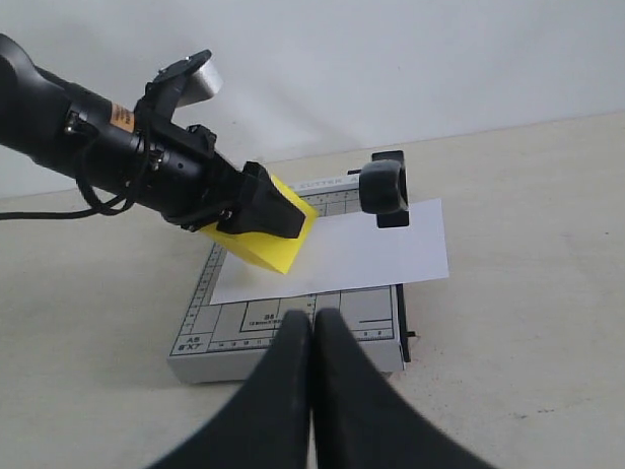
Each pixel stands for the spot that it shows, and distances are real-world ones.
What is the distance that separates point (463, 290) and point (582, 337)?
3.75 inches

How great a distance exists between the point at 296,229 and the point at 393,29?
30.1 centimetres

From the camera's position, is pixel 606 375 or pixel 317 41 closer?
pixel 606 375

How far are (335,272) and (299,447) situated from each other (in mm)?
362

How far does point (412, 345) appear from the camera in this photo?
1.305 feet

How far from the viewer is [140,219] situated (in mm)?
659

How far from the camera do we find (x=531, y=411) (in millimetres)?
335

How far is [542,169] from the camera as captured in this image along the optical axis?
1.801 feet

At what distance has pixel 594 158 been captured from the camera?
0.543 meters

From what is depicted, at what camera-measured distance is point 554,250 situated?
44.6cm

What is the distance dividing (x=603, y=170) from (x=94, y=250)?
586 mm

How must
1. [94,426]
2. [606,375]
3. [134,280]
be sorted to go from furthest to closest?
[134,280] > [94,426] > [606,375]

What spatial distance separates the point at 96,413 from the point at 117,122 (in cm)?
24.1

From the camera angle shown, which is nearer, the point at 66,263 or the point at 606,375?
the point at 606,375

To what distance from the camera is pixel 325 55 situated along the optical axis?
1.960ft

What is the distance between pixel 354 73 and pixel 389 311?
0.345 m

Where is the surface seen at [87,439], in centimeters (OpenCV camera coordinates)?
(-17.3, 15.7, 39.8)

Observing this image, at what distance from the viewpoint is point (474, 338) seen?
391 millimetres

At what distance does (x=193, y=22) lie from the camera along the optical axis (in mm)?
588

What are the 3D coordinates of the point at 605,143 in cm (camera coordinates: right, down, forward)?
(32.9, -10.2, 56.2)

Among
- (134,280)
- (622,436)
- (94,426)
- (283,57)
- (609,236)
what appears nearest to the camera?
(622,436)

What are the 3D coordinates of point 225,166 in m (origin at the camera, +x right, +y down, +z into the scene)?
(-0.064, -0.050, 0.365)

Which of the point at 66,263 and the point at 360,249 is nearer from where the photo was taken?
the point at 360,249
